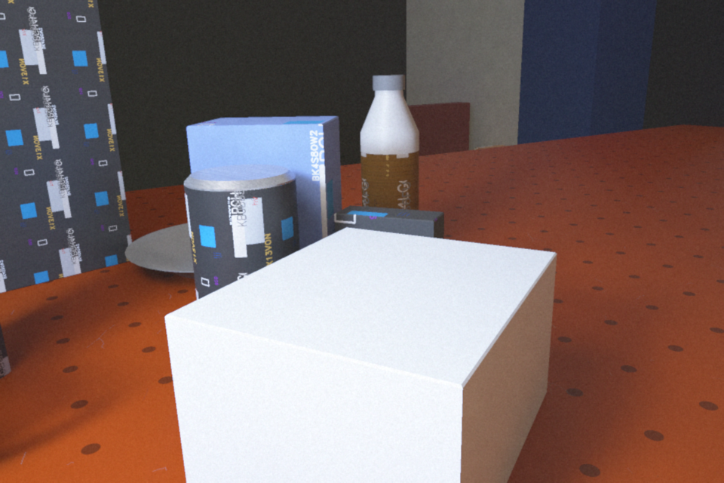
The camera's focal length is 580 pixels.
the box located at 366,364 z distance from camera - 19.8 cm
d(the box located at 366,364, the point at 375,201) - 36.6 cm
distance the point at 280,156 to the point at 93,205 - 26.0 cm
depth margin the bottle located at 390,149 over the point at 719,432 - 24.2 cm
